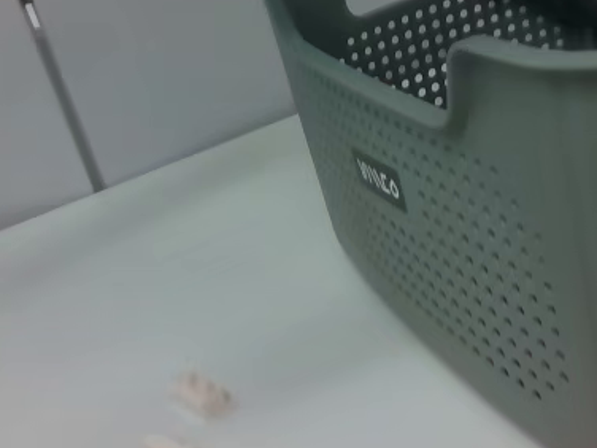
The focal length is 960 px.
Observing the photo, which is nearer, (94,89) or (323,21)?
(323,21)

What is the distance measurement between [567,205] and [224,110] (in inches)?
23.19

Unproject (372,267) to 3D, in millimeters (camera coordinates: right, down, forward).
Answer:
(43, 25, 562)

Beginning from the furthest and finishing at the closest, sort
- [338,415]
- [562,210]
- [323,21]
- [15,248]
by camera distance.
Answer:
1. [15,248]
2. [323,21]
3. [338,415]
4. [562,210]

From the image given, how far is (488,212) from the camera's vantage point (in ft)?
1.242

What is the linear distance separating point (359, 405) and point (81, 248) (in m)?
0.340

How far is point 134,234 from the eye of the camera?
761 mm

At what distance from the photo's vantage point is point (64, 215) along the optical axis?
0.834m

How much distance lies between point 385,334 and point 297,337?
0.054m

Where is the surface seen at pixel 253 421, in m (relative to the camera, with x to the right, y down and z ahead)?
(-0.024, 0.104, 0.512)

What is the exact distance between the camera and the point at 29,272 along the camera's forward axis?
2.455ft

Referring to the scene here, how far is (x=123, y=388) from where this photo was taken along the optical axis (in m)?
0.573

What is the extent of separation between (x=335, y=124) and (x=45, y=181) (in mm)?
420

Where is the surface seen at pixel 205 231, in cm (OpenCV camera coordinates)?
(-7.1, 0.5, 72.9)

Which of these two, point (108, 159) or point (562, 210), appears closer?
point (562, 210)

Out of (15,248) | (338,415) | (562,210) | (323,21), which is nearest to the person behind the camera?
(562,210)

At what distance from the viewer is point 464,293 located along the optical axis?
1.428 ft

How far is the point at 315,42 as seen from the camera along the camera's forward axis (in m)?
0.616

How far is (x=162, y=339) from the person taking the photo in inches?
24.01

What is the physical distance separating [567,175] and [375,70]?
1.109ft

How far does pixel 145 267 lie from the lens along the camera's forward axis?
0.705 meters

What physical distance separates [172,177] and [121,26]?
13.8 centimetres

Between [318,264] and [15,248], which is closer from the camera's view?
[318,264]
